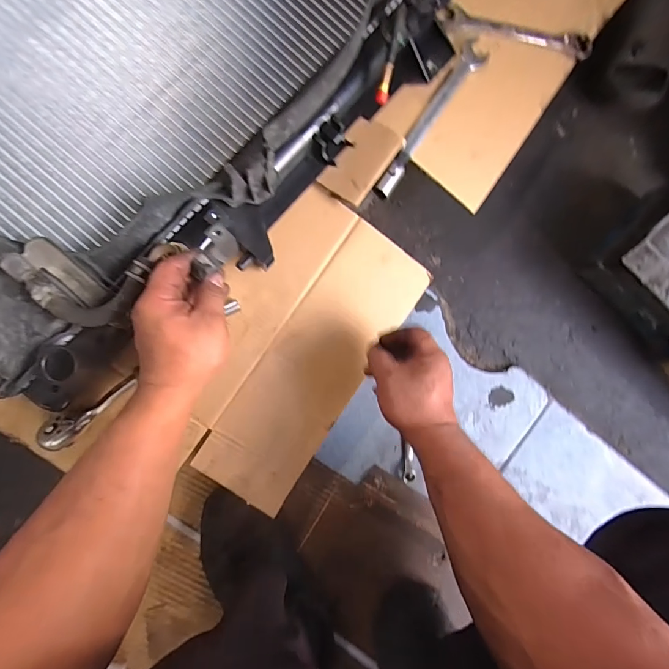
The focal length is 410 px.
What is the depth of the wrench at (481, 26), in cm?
53.0
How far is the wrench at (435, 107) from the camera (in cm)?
50.6
